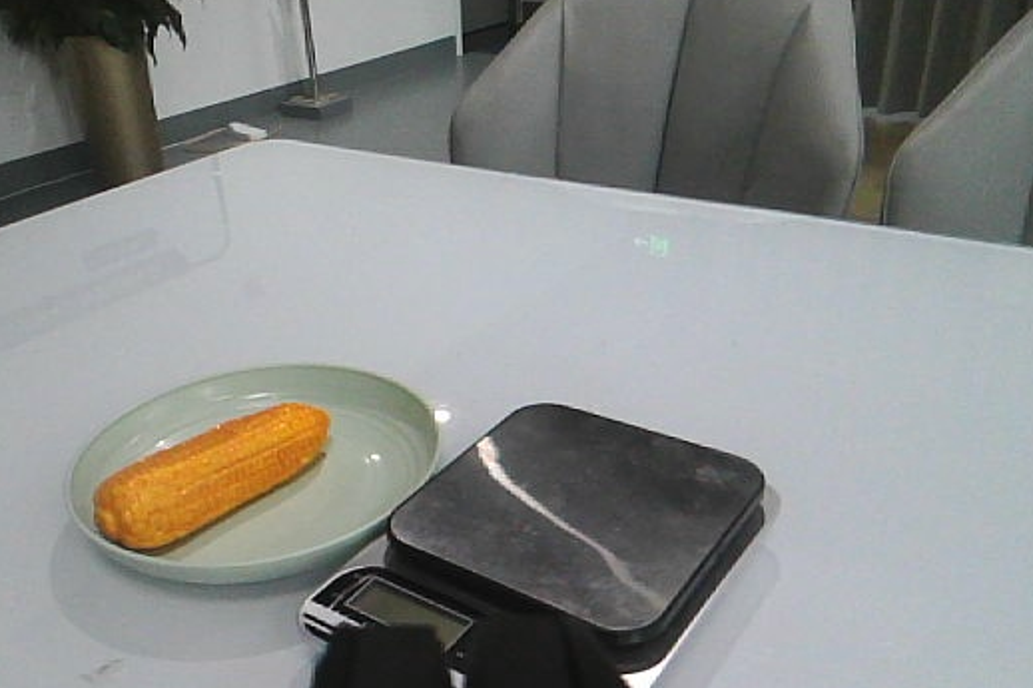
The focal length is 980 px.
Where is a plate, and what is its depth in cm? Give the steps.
Location: (306, 525)
Opposite edges: (74, 520), (438, 429)
Span in the image = √((438 - 74)² + (520 - 429)²) = 375 px
Real span ≈ 19.2 cm
Depth = focal length · real span / span in the image = 980 · 19.2 / 375 = 50.2 cm
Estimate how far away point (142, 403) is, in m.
0.58
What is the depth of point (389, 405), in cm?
57.7
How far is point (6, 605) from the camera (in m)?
0.47
